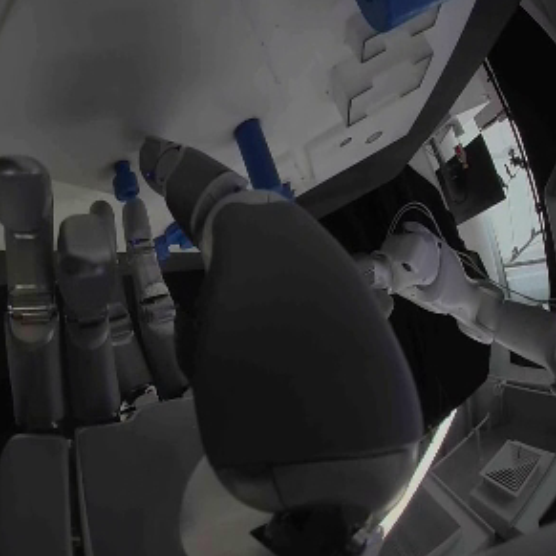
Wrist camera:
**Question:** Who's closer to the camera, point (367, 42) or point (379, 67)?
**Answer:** point (367, 42)

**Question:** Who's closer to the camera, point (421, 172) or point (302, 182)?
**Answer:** point (302, 182)

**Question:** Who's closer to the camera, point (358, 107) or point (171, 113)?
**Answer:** point (171, 113)

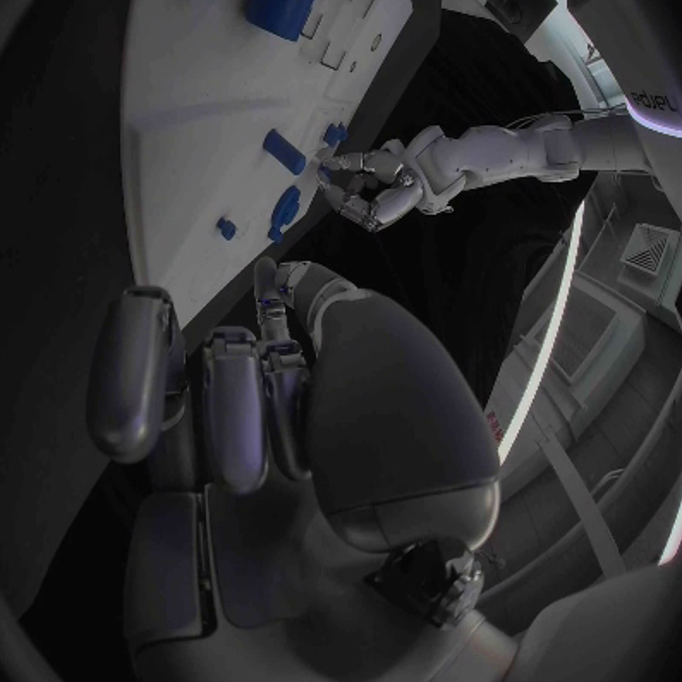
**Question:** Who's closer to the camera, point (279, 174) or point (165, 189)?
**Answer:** point (165, 189)

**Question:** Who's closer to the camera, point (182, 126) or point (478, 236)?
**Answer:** point (182, 126)

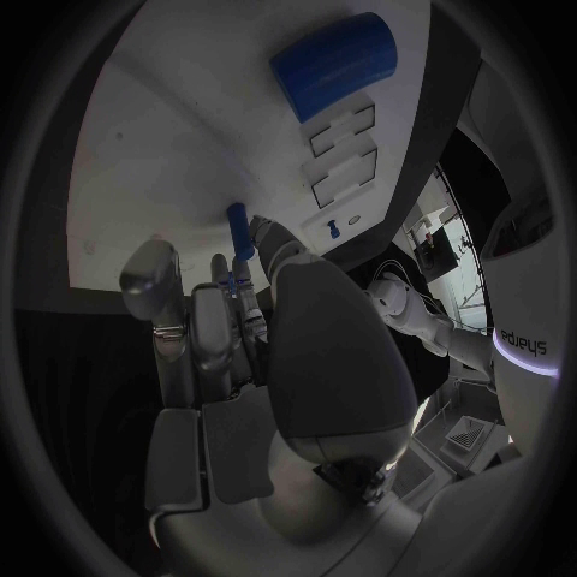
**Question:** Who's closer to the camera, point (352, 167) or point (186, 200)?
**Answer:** point (186, 200)

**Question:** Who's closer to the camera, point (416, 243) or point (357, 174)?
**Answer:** point (357, 174)

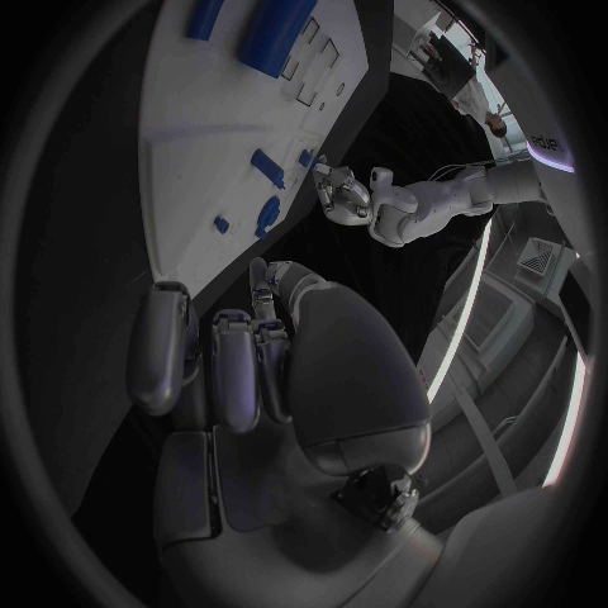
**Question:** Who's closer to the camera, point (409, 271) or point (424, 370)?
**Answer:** point (409, 271)

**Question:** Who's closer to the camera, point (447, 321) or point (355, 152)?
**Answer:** point (355, 152)

